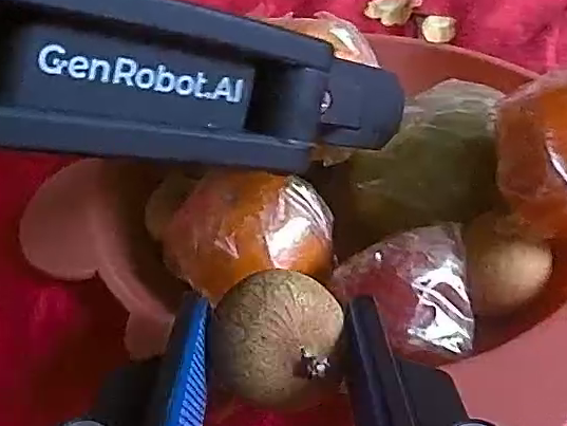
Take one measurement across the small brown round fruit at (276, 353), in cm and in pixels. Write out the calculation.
Physical span ≈ 2.5 cm
Opposite edges: (274, 408), (280, 271)
Span in the image = √((280 − 274)² + (408 − 271)²) = 137 px
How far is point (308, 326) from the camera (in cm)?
10.8
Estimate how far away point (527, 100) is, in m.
0.132
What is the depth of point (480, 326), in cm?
13.7
